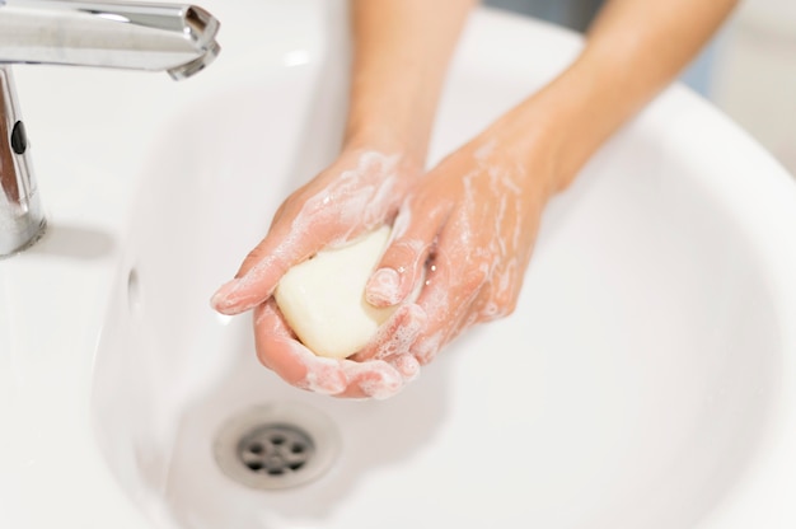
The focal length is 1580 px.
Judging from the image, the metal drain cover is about 0.07 m long.
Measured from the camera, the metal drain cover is 0.83 m away.
